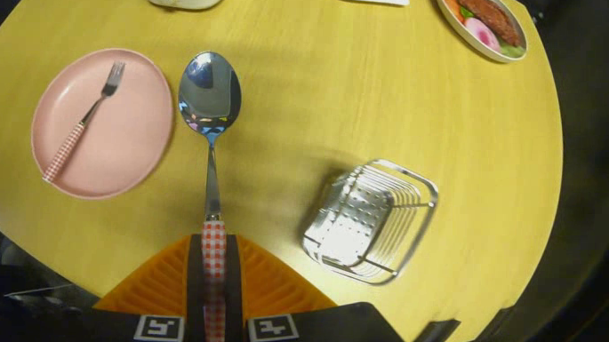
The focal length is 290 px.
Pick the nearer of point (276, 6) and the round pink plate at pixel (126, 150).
round pink plate at pixel (126, 150)
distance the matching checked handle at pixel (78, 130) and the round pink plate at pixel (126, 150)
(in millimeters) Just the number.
74
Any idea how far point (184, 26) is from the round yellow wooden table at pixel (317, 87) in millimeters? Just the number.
209
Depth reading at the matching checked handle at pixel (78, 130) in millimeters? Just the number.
266
